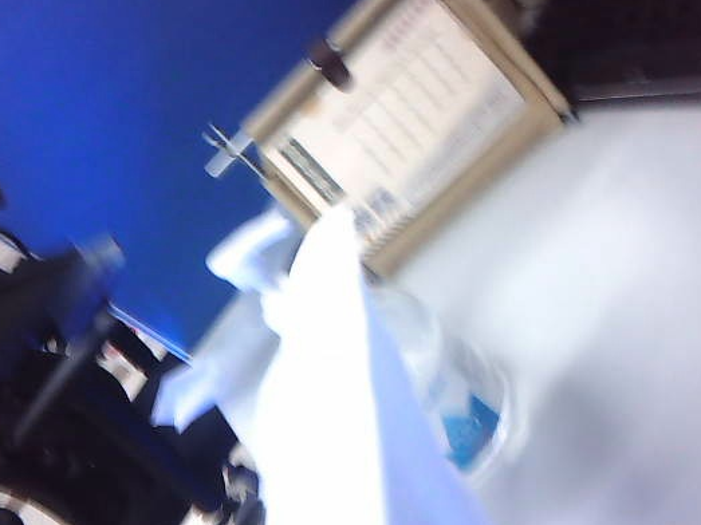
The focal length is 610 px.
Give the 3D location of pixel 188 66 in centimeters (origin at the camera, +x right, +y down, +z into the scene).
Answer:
(-16.3, -19.7, 61.3)

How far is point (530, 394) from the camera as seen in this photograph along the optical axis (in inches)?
12.51

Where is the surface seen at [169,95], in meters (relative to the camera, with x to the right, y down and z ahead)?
(-0.182, -0.167, 0.610)

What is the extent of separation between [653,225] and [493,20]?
0.180m

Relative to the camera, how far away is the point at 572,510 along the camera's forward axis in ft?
0.867

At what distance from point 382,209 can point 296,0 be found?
0.315 m

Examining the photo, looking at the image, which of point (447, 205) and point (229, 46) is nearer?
point (447, 205)

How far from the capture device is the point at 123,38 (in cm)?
58.4

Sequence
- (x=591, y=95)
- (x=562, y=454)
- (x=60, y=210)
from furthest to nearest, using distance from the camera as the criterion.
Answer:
(x=60, y=210)
(x=591, y=95)
(x=562, y=454)

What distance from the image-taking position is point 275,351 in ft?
1.765

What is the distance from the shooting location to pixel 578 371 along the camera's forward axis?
0.306 m

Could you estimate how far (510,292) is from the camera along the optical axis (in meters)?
0.375

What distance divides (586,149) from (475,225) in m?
0.088

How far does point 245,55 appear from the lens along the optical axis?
63.5 cm

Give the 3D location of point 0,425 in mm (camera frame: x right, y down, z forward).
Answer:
(-213, 99, 364)

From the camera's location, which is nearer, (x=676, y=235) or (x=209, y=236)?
(x=676, y=235)

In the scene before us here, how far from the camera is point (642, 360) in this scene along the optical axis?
285 millimetres

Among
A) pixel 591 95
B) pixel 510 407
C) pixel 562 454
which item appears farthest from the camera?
pixel 591 95

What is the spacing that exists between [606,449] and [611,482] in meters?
0.015

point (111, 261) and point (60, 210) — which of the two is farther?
point (60, 210)

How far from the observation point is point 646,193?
34.7 cm

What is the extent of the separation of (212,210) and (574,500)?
0.480m

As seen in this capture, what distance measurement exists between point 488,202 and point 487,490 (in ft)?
0.715
